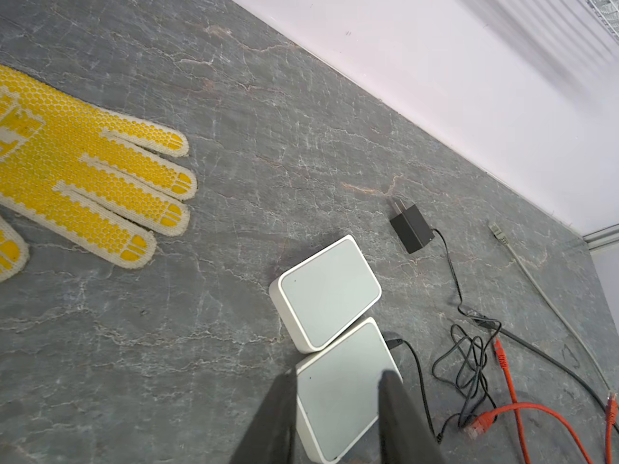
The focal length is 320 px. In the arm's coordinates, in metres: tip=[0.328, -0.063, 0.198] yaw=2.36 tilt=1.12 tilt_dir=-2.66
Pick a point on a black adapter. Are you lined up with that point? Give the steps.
Black adapter: pixel (410, 224)
Where the gripper would land if it went straight down: (187, 415)
Error right in the picture: about 0.216 m
Error up in the picture: about 0.192 m
Picture right, in the arm's axes = (cos(yaw), sin(yaw)) = (cos(2.36), sin(2.36)) = (-0.710, 0.704)
Picture up, in the arm's axes = (-sin(yaw), cos(yaw)) = (-0.704, -0.710)
Move = error right * picture right + error up * picture up = 0.216 * (-0.710, 0.704) + 0.192 * (-0.704, -0.710) = (-0.289, 0.016) m
Target = tip + move = (0.328, -0.063) + (-0.289, 0.016) = (0.039, -0.047) m
Distance to move = sqrt((-0.289)^2 + 0.016^2) = 0.289 m
Lined up (within 0.02 m)? 0.289 >= 0.02, so no
